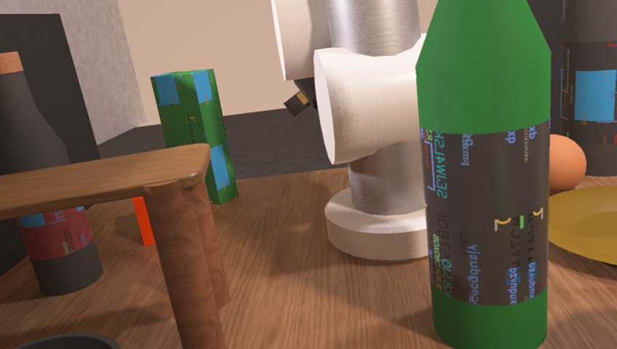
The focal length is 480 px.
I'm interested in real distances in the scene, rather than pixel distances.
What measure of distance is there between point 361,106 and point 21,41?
47.0 centimetres

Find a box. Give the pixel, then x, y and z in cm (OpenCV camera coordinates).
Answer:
(197, 123), at (-14.4, -6.6, 62.9)

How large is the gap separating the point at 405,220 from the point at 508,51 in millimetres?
220

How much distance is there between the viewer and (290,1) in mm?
467

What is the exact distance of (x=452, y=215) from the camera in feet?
0.959

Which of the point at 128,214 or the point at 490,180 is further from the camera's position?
the point at 128,214

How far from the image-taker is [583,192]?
0.498m

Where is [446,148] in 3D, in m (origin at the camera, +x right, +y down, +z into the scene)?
(0.080, -0.015, 0.281)

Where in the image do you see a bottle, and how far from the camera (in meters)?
[36,148], 0.439 meters

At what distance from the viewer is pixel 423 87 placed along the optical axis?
284mm

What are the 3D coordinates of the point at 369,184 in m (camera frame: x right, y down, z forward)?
(0.058, 0.009, 0.460)

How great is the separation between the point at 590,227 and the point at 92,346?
1.391 feet

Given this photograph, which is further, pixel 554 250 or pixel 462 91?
pixel 554 250

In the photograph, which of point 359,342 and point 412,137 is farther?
point 412,137

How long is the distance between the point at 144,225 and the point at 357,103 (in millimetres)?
294

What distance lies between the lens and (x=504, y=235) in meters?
0.283

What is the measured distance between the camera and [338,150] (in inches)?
17.04

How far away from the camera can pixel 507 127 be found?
0.263m

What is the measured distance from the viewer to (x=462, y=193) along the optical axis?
11.14 inches
